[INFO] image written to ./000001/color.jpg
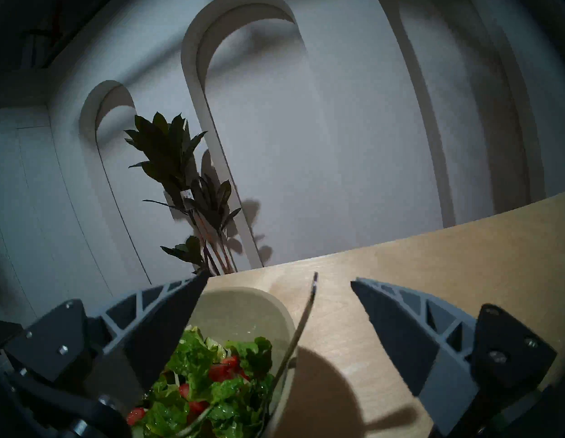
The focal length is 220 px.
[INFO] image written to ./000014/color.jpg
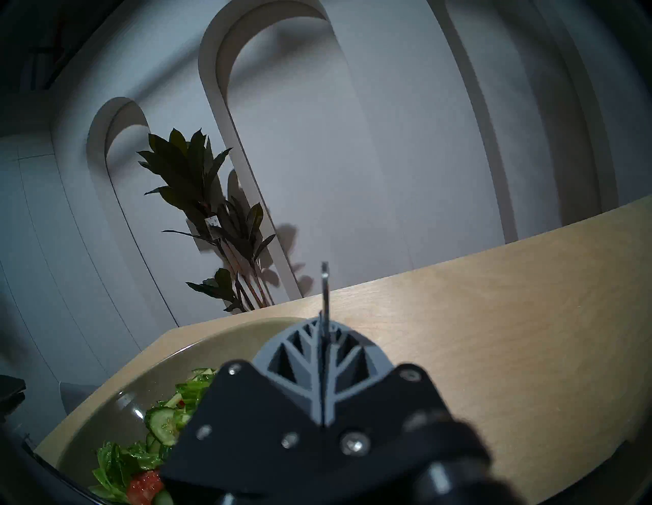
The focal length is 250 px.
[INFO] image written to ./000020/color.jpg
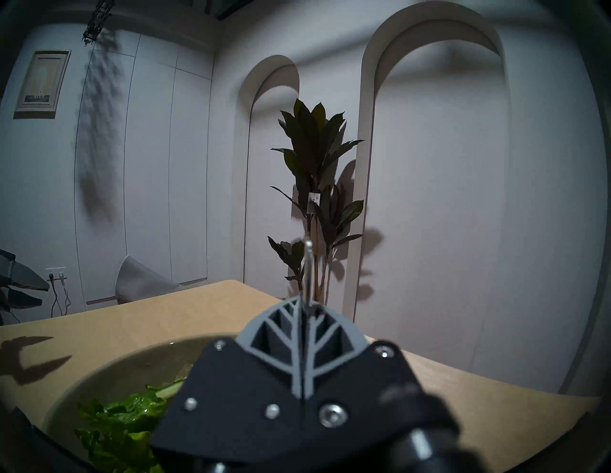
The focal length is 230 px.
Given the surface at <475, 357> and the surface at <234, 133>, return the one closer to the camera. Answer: the surface at <475, 357>
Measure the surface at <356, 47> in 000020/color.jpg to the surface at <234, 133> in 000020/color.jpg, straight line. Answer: 132.4 cm
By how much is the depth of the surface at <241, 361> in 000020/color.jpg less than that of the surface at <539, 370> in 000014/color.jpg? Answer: 9.0 cm
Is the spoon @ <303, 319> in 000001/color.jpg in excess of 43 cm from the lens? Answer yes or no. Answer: no
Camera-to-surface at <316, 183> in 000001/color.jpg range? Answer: 153.9 cm
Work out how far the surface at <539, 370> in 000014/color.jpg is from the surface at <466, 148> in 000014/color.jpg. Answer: 127.4 cm
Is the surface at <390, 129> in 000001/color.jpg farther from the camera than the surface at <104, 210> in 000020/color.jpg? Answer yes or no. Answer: no
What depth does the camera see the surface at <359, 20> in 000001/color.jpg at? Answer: 105.2 cm
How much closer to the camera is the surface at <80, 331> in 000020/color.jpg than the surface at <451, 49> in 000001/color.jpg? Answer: 79.5 cm
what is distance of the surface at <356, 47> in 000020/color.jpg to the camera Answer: 128.9 cm
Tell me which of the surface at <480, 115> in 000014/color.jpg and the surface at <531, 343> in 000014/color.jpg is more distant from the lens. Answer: the surface at <480, 115> in 000014/color.jpg
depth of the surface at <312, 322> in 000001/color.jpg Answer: 28.0 cm
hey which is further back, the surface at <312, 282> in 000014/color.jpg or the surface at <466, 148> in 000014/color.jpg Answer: the surface at <312, 282> in 000014/color.jpg
